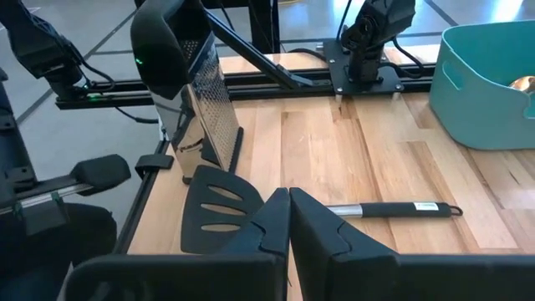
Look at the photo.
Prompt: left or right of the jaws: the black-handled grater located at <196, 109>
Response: Left.

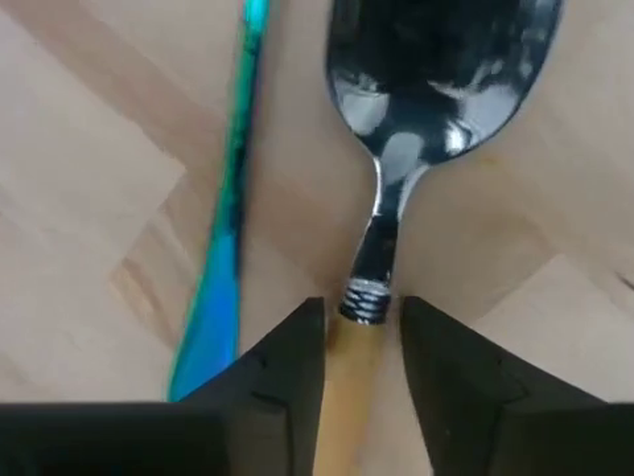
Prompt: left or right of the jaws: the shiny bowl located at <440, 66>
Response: Right.

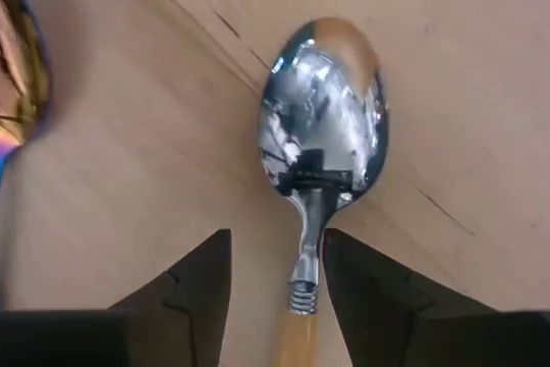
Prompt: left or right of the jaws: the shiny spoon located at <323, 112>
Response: Right.

